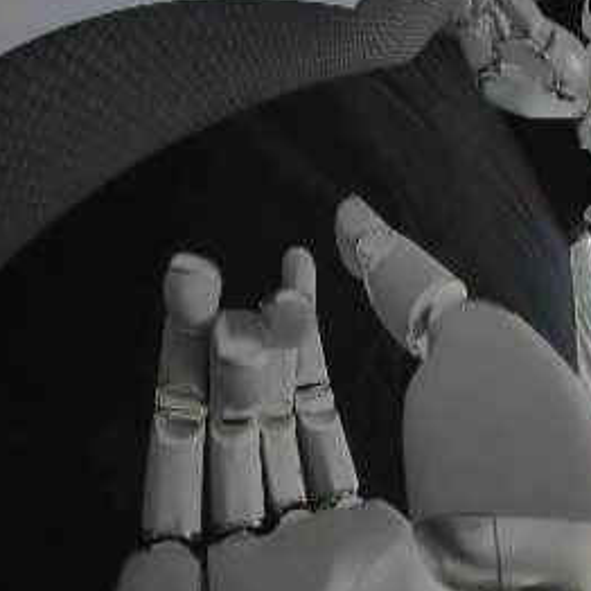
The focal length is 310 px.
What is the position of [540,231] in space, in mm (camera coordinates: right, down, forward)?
(1689, -409, 1659)

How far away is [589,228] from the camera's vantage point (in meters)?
1.766

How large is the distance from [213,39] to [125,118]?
78mm

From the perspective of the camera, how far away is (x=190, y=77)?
217mm

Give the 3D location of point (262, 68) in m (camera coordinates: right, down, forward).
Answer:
(-0.040, -0.183, 0.282)

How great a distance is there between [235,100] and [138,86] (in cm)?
12.8

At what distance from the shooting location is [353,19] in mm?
314

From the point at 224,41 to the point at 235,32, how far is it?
1.1 centimetres

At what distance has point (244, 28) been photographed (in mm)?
215

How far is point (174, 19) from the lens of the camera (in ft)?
0.525

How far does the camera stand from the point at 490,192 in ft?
4.674

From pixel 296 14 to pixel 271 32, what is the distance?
0.093ft

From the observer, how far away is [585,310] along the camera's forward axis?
1.585 metres

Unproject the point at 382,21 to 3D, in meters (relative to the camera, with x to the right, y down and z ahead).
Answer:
(0.108, -0.324, 0.368)

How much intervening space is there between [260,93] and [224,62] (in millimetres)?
91

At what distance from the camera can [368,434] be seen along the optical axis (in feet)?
2.172

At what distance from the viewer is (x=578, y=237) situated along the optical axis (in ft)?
6.072
